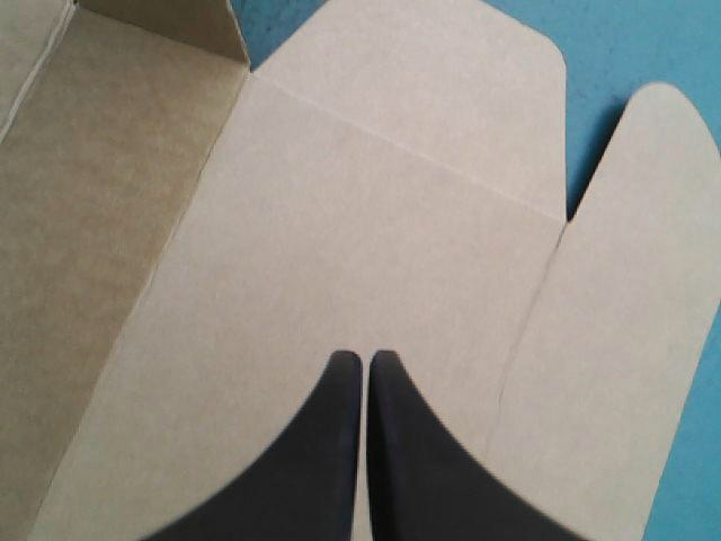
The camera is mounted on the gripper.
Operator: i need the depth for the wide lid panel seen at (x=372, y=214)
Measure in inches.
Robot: 11.5 in
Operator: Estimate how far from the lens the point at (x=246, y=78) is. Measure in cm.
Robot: 28.7 cm
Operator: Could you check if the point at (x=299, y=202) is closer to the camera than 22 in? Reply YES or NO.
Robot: YES
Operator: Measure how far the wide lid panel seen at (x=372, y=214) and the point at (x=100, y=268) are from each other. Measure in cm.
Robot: 13.5 cm
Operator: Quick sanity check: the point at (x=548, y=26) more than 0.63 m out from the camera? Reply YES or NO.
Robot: NO
